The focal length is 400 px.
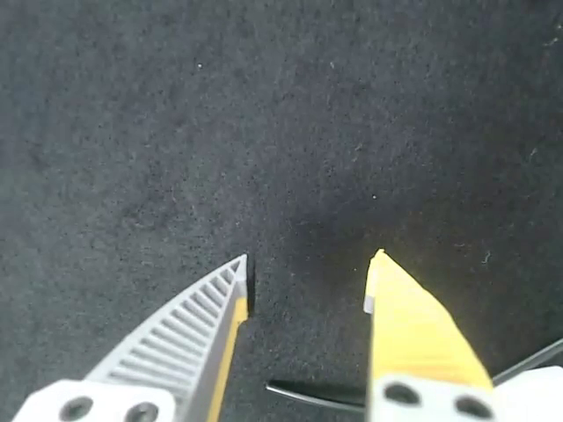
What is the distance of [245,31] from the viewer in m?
0.14

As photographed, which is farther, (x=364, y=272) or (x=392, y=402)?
(x=364, y=272)

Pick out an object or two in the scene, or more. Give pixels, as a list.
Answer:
- black cable [313,400]

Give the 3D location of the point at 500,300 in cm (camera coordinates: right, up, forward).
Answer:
(8.3, -3.4, 14.7)

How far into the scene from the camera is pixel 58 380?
6.28 inches

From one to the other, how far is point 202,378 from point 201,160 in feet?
0.26

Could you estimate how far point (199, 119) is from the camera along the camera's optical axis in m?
0.14

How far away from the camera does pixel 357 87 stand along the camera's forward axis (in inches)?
5.38

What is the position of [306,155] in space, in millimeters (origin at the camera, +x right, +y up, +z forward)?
(12, 18, 141)

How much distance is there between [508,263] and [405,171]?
0.165 feet

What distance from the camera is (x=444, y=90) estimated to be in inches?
5.35

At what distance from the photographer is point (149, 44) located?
5.41 inches

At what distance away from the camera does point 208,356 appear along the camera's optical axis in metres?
0.09

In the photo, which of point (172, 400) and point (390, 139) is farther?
point (390, 139)

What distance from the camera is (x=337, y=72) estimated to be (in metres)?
0.14

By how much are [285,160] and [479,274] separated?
0.08 metres

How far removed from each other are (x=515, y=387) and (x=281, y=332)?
87mm

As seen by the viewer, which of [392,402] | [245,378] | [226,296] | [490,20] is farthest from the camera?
[245,378]
